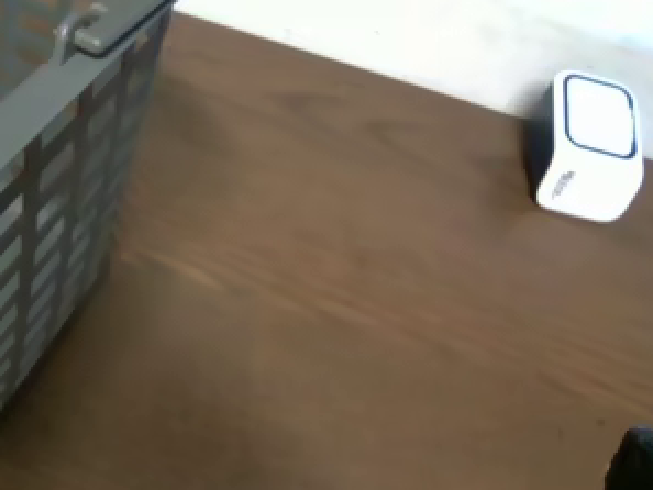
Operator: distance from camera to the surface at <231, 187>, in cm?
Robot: 58.6 centimetres.
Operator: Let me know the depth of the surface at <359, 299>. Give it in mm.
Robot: Approximately 546 millimetres.
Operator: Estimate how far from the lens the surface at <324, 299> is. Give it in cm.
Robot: Approximately 53.6 centimetres.
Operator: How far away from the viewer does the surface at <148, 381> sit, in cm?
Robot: Depth: 45.0 centimetres.
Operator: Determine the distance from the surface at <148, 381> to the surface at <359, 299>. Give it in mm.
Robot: Estimated: 173 millimetres.
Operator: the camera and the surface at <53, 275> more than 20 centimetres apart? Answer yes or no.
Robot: Yes.
